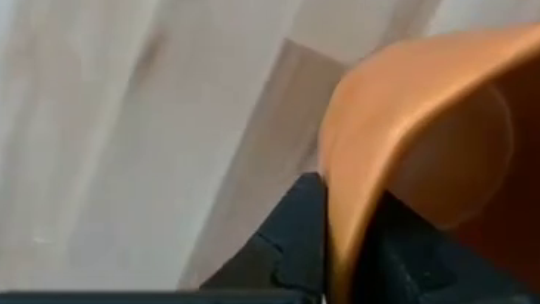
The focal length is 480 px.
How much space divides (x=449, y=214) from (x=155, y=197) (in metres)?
0.104

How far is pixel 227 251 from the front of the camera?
18.5 cm

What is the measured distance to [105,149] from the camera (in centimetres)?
17.4

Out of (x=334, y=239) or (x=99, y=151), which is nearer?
(x=334, y=239)

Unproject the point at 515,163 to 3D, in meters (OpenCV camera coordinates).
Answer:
(0.081, 0.004, 0.153)

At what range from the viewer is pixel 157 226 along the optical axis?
0.598 feet

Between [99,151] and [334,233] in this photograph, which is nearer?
[334,233]

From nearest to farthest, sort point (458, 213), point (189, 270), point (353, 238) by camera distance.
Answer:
point (353, 238) < point (458, 213) < point (189, 270)

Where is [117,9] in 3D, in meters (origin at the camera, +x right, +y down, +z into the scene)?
(-0.051, -0.048, 0.160)

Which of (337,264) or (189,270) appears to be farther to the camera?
(189,270)

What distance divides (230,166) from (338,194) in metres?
0.092

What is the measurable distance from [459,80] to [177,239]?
13.6cm

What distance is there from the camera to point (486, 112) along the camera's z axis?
0.152 meters

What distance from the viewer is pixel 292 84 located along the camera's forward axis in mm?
166

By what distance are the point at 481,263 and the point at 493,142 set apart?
101 mm

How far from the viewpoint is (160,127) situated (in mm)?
171

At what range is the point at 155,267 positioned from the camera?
187 mm

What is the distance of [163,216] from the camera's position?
181 millimetres

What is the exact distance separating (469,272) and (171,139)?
0.416 feet

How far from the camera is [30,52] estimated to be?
0.541 ft

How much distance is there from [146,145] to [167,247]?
4.0 centimetres

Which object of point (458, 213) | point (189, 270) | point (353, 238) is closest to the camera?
point (353, 238)

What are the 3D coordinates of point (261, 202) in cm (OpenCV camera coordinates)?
(-0.3, 1.8, 17.9)
